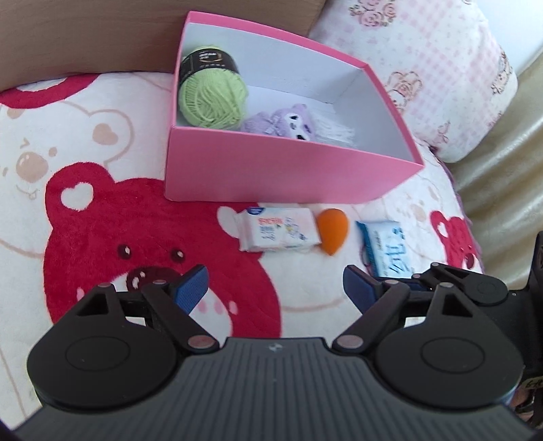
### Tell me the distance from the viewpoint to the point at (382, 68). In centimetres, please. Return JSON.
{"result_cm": 35.9}

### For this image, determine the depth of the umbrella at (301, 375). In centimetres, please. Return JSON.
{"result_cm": null}

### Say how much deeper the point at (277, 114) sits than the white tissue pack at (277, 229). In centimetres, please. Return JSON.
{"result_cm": 5.1}

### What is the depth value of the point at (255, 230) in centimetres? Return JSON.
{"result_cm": 24.5}

